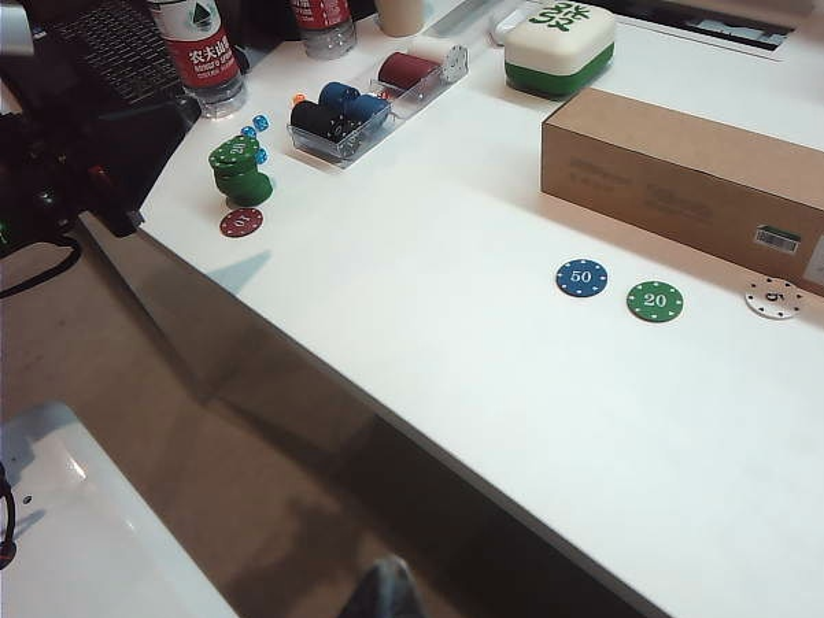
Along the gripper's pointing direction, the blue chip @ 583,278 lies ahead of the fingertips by 36.4 cm.
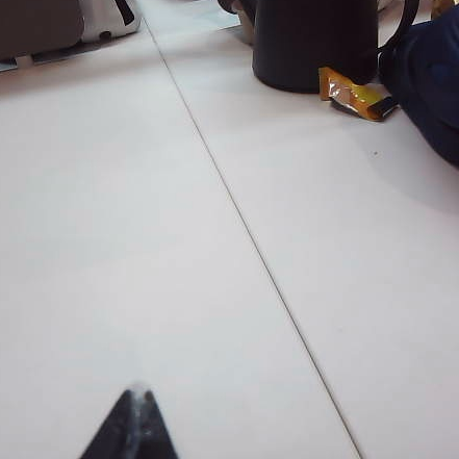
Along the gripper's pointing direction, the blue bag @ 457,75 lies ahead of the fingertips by 30.4 cm.
